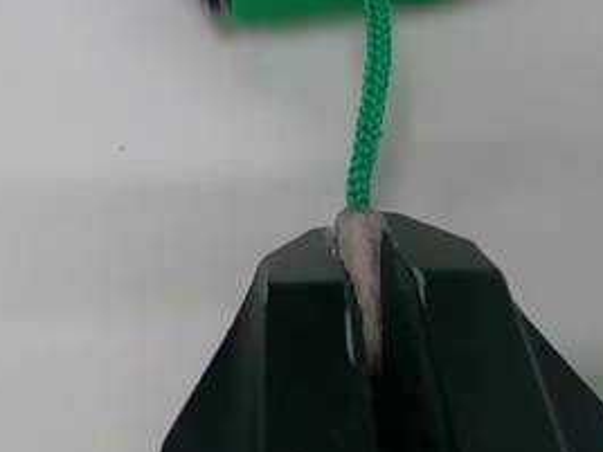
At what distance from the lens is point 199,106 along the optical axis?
0.110 m

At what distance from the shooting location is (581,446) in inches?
2.61

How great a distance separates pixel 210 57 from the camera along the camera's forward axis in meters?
0.112

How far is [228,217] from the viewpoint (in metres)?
0.106

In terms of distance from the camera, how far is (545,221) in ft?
0.345

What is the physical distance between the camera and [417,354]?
0.070 meters

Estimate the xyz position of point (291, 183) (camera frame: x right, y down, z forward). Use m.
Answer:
(-0.001, -0.005, 0.107)

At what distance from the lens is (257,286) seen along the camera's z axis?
0.253ft

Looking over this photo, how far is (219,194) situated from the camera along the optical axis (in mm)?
107

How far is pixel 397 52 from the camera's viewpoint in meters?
0.110
